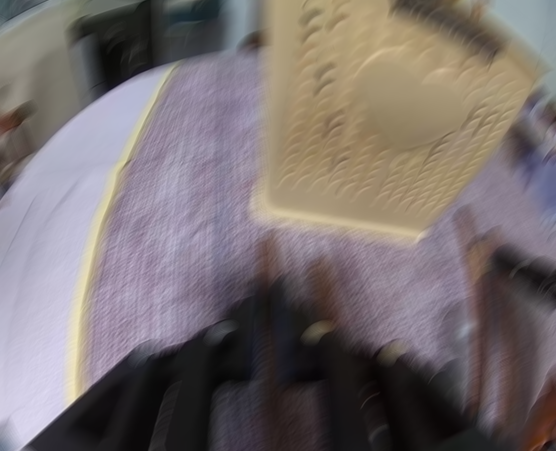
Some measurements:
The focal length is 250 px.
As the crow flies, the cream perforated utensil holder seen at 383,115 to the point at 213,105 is 21.4 cm.
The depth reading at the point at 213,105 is 24.7 cm.
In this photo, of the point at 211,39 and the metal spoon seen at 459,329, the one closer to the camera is the metal spoon seen at 459,329.
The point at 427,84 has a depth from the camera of 7.5 cm.
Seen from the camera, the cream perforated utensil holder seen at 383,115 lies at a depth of 9.2 cm.
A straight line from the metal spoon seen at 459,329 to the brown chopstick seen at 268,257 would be 13.5 cm long.
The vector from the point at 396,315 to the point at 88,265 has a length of 19.8 cm.
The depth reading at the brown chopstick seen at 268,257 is 14.4 cm.
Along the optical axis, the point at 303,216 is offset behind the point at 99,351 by 6.4 cm.
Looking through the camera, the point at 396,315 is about 13.0 cm away.
